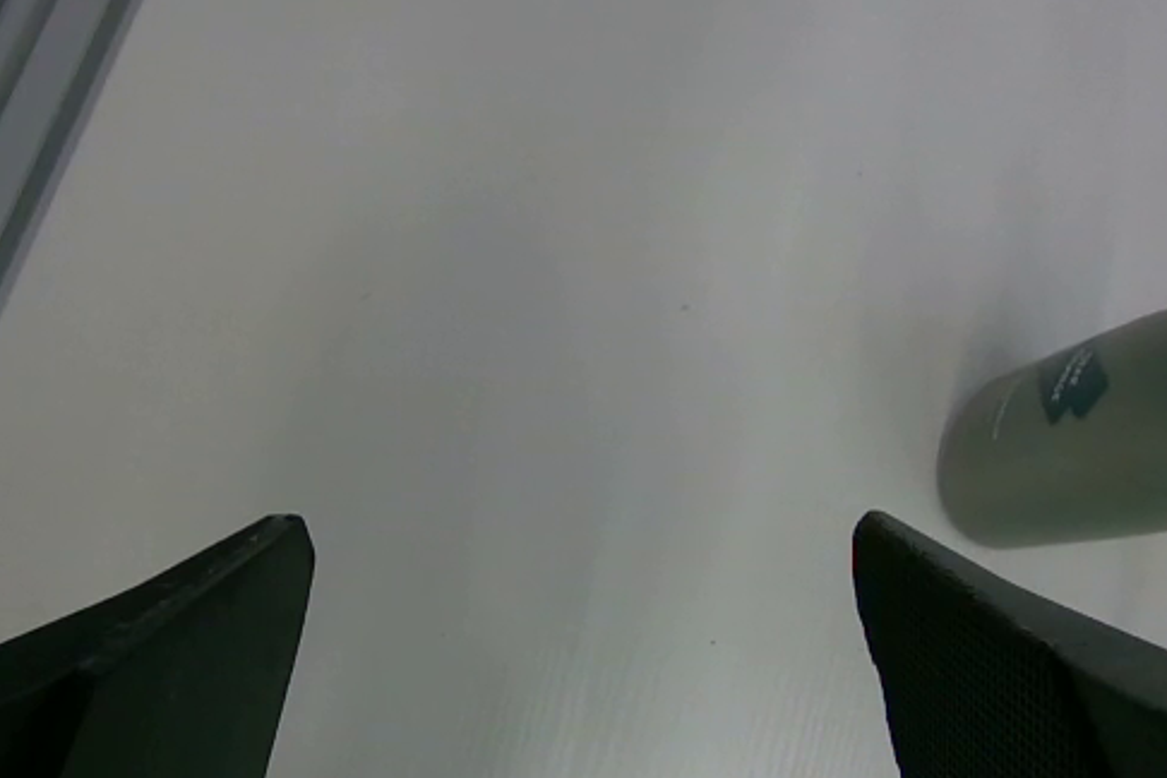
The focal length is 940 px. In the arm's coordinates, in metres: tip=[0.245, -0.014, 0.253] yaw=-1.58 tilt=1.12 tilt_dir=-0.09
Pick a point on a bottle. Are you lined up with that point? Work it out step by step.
Bottle: at (1156, 426)
Going straight down, the gripper lands at: (483, 606)
Gap right in the picture ≈ 0.205 m
Gap up in the picture ≈ 0.051 m
Picture right, in the arm's axes = (cos(yaw), sin(yaw)) = (cos(-1.58), sin(-1.58)) = (-0.009, -1.000)
Picture up, in the arm's axes = (-sin(yaw), cos(yaw)) = (1.000, -0.009)
Move = gap right × picture right + gap up × picture up = 0.205 × (-0.009, -1.000) + 0.051 × (1.000, -0.009) = (0.049, -0.205) m
Goal = tip + move = (0.245, -0.014) + (0.049, -0.205) = (0.294, -0.219) m
Length of the move = √(0.049² + (-0.205)²) = 0.211 m
Lined up (within 0.02 m)? 0.211 ≥ 0.02, so no
